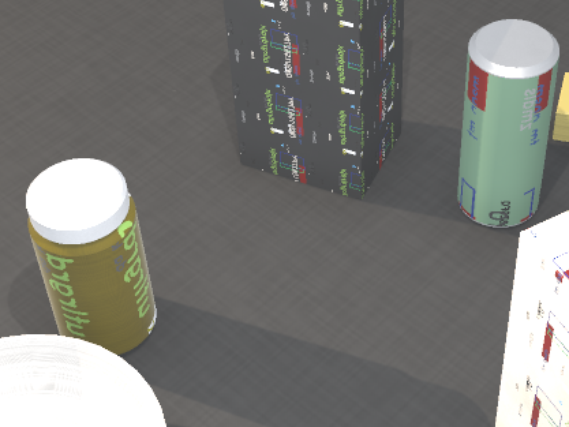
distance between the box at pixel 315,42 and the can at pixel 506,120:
12.3 cm
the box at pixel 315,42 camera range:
73.8 cm
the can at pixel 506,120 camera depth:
72.5 cm
